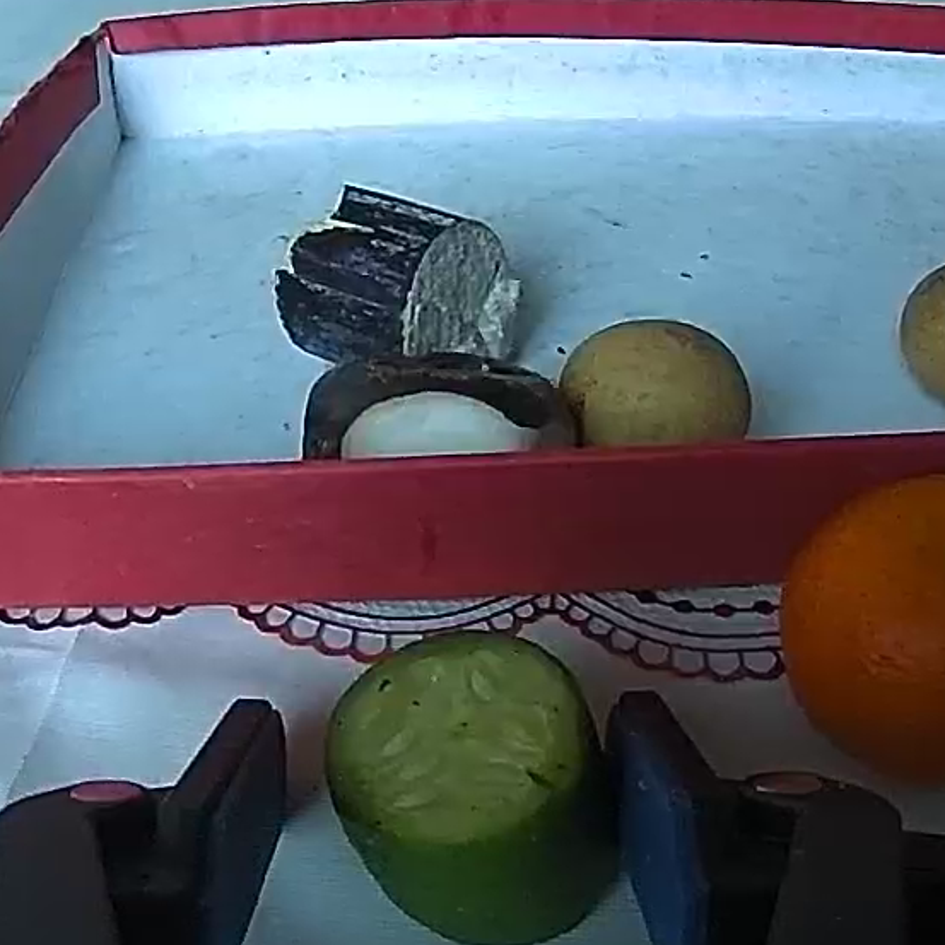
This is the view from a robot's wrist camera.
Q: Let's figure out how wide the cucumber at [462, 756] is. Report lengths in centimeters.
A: I'd estimate 2.8cm.
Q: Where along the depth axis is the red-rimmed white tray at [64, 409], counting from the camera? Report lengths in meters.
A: Close to 0.236m.
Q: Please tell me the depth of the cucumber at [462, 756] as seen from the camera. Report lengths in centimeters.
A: 13.3cm, roughly.
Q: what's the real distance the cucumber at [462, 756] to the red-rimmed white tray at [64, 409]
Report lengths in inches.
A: About 5.2in.
